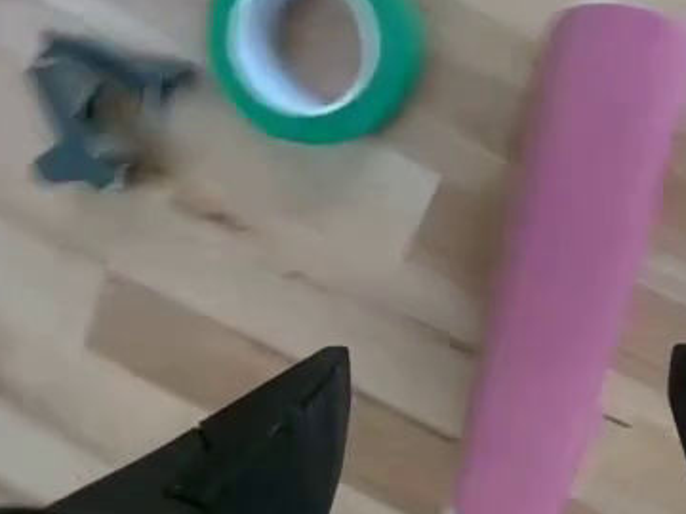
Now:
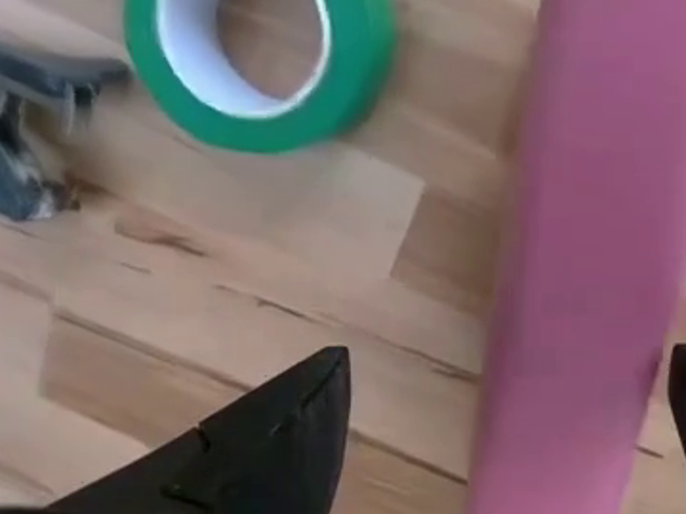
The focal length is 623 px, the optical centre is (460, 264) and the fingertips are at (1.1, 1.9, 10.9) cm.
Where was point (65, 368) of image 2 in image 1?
[111, 325]
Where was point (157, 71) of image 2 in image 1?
[228, 72]
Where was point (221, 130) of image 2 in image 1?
[276, 124]
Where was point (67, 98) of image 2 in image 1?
[150, 89]
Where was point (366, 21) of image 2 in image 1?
[401, 44]
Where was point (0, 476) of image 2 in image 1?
[39, 424]
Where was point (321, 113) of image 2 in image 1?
[359, 115]
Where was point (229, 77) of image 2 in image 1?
[287, 80]
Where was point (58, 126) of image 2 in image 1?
[136, 113]
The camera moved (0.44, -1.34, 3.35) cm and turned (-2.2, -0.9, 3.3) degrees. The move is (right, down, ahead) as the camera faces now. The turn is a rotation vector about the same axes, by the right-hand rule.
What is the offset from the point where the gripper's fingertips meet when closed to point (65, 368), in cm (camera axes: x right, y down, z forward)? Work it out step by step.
Same point in image 1: (111, 325)
Lens distortion: small
Without the rotation = (111, 325) rotated by (2.2, 0.9, -3.3) degrees = (128, 320)
Disparity in x = 128 - 65 = 63 px
Pixels from centre = 128 - 460 = -332 px
Depth = (focal length * move right - pixels from centre * move ahead) / disparity = (623 * 0.44 - (-332) * 3.35) / 63 = (274.12 - (-1112.2)) / 63 = 1386.32 / 63 = 22.0 cm
Right of the camera ~ -14.2 cm
Down from the camera ~ 3.7 cm
Offset = (right, down, depth) - fingertips = (-14.2, 3.7, 22.0) - (1.1, 1.9, 10.9) = (-15.3, 1.8, 11.1) cm
Between the fingers? no
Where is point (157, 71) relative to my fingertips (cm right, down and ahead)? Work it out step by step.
Same point in image 1: (228, 72)
Lens distortion: small
Without the rotation = (228, 72) rotated by (2.2, 0.9, -3.3) degrees = (225, 60)
Disparity in x = 225 - 157 = 68 px
Pixels from centre = 225 - 460 = -235 px
Depth = (focal length * move right - pixels from centre * move ahead) / disparity = (623 * 0.44 - (-235) * 3.35) / 68 = (274.12 - (-787.25)) / 68 = 1061.37 / 68 = 15.6 cm
Right of the camera = (x - centre x) * depth / focal length = (157 - 460) * 15.6 / 623 = -7.6 cm
Down from the camera = (y - centre y) * depth / focal length = (71 - 264) * 15.6 / 623 = -4.8 cm
Offset = (right, down, depth) - fingertips = (-7.6, -4.8, 15.6) - (1.1, 1.9, 10.9) = (-8.7, -6.7, 4.7) cm
Between the fingers? no
